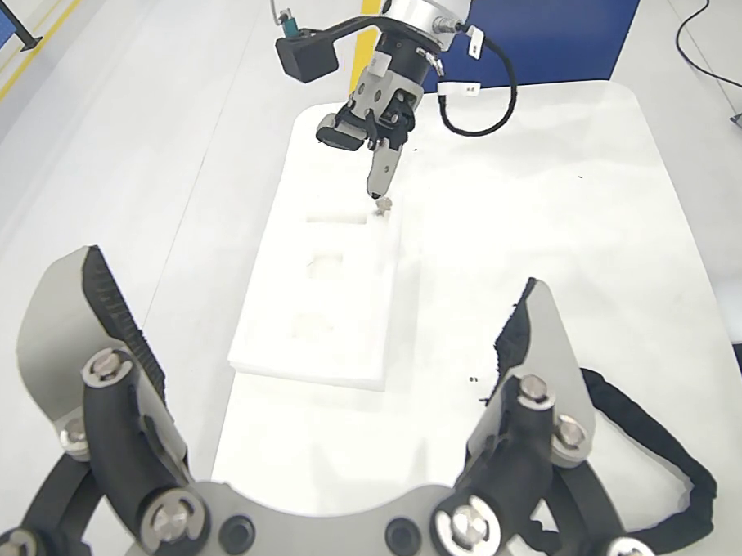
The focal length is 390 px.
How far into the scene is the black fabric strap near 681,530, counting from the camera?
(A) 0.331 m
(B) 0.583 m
(A) 0.331 m
